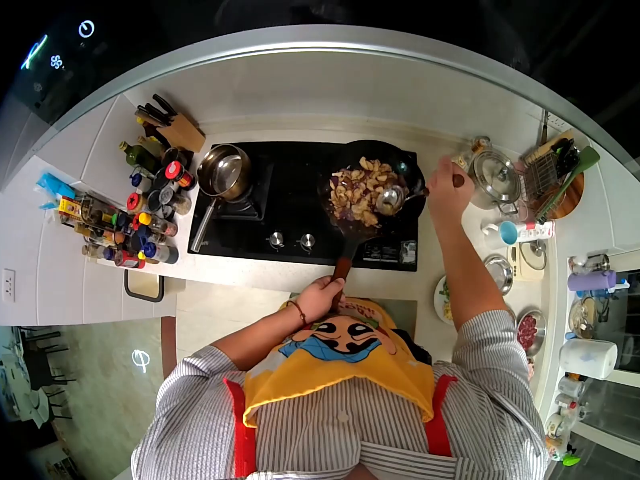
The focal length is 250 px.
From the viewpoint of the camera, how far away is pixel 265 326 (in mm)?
428

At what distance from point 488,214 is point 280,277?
777 mm

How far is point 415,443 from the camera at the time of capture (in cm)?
15.6

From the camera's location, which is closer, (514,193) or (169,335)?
(514,193)

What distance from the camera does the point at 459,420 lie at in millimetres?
167

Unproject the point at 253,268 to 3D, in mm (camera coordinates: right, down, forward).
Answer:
(-213, 89, 767)

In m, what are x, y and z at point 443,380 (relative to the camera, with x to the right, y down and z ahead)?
(0.139, 0.161, 0.225)

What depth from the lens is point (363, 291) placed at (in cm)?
73.4

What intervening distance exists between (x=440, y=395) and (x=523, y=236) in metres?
0.844

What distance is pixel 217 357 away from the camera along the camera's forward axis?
36.9 cm

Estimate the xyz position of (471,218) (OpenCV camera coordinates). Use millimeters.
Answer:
(545, -89, 780)

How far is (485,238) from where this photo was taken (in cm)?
75.6

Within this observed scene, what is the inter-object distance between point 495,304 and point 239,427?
42.7 cm

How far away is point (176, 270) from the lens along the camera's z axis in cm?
80.7

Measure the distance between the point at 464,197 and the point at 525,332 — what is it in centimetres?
78.3

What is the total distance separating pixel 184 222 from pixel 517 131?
1368 mm

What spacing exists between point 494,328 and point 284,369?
0.325 meters

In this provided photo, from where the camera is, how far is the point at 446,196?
34.6 cm

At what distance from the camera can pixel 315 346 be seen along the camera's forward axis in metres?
0.303
